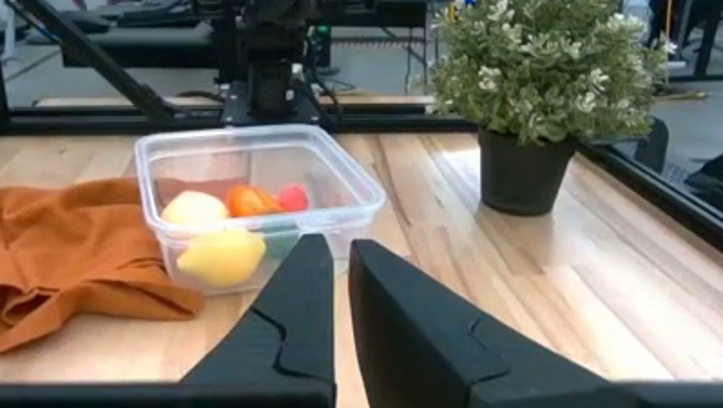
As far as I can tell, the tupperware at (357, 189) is 450 millimetres from the camera.
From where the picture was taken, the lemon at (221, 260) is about 386 millimetres away.
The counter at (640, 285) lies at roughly 473 millimetres from the camera.
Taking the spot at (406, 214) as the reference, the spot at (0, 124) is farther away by 123 millimetres.
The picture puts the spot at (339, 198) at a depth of 487 millimetres.
